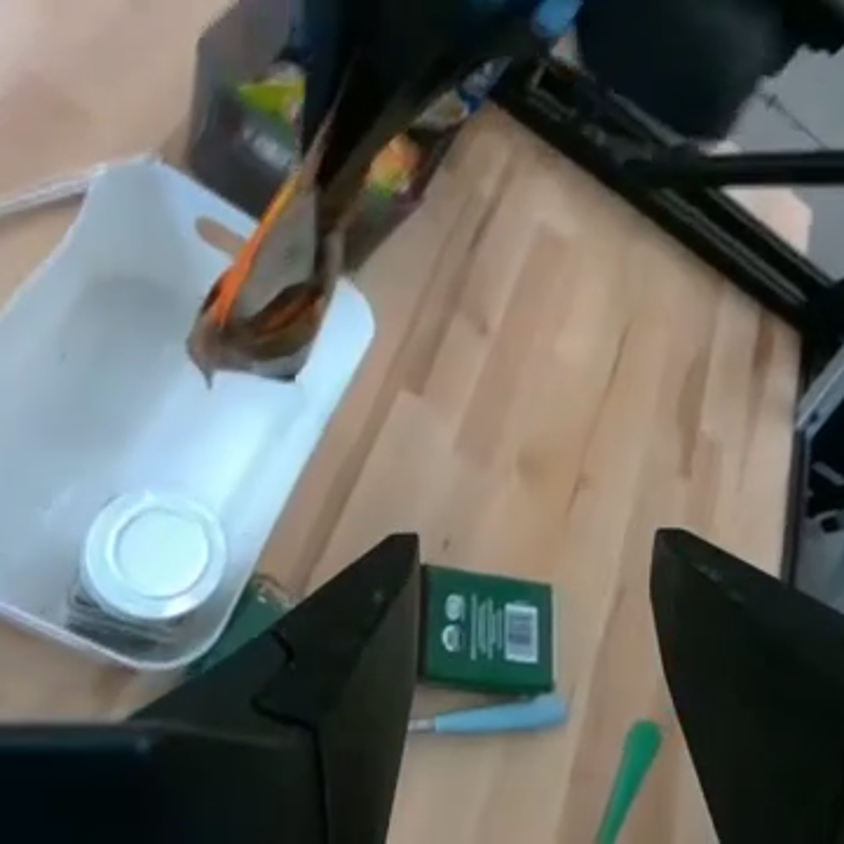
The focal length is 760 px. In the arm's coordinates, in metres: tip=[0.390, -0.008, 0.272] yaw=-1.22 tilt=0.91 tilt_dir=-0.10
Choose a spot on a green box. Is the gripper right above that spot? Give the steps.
Green box: at (488, 610)
Spot straight below the gripper: (184, 715)
Offset right in the picture ≈ 0.140 m
Offset up in the picture ≈ 0.055 m
Picture right, in the arm's axes = (cos(yaw), sin(yaw)) = (cos(-1.22), sin(-1.22)) = (0.344, -0.939)
Picture up, in the arm's axes = (-sin(yaw), cos(yaw)) = (0.939, 0.344)
Move = offset right · picture right + offset up · picture up = 0.140 · (0.344, -0.939) + 0.055 · (0.939, 0.344) = (0.100, -0.113) m
Target = tip + move = (0.390, -0.008) + (0.100, -0.113) = (0.490, -0.121) m
Distance to move = √(0.100² + (-0.113)²) = 0.151 m
Lined up (within 0.02 m)? 0.151 ≥ 0.02, so no
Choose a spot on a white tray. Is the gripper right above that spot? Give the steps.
White tray: at (71, 413)
Spot straight below the gripper: (184, 715)
Offset right in the picture ≈ -0.072 m
Offset up in the picture ≈ 0.131 m
Picture right, in the arm's axes = (cos(yaw), sin(yaw)) = (cos(-1.22), sin(-1.22)) = (0.344, -0.939)
Picture up, in the arm's axes = (-sin(yaw), cos(yaw)) = (0.939, 0.344)
Move = offset right · picture right + offset up · picture up = -0.072 · (0.344, -0.939) + 0.131 · (0.939, 0.344) = (0.098, 0.113) m
Target = tip + move = (0.390, -0.008) + (0.098, 0.113) = (0.488, 0.105) m
Distance to move = √(0.098² + 0.113²) = 0.150 m
Lined up (within 0.02 m)? 0.150 ≥ 0.02, so no
